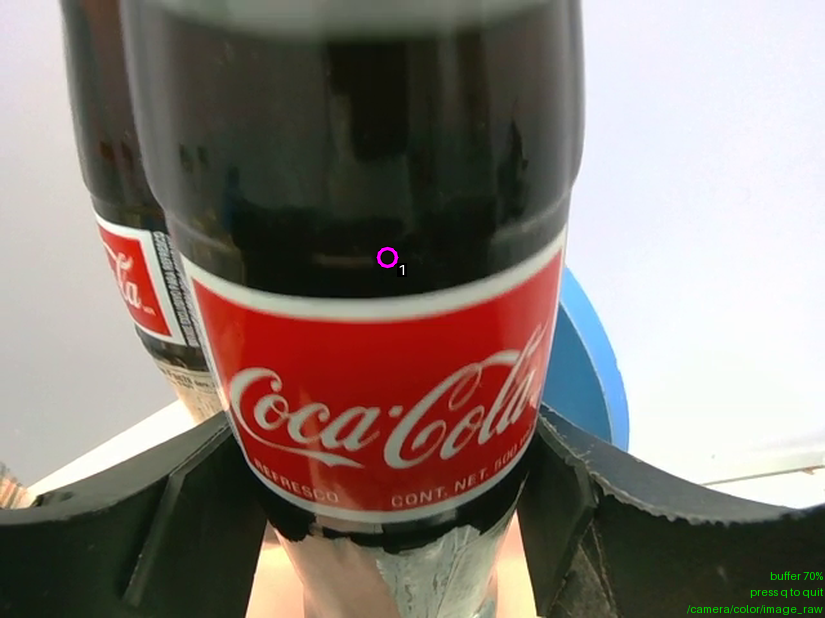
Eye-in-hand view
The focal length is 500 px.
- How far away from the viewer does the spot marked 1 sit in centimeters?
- roughly 6.3 centimetres
